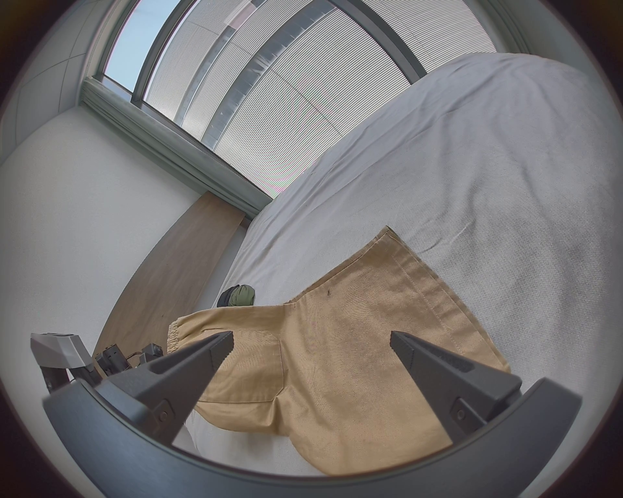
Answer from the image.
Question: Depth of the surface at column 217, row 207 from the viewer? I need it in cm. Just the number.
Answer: 123.0

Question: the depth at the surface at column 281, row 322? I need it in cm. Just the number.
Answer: 30.9

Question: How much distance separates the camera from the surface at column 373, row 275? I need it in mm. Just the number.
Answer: 218

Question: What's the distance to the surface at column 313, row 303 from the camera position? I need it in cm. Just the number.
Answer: 28.2

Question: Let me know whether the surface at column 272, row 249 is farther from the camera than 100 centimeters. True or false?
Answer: false

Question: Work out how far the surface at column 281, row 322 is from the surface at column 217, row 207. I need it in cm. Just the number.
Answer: 124.8

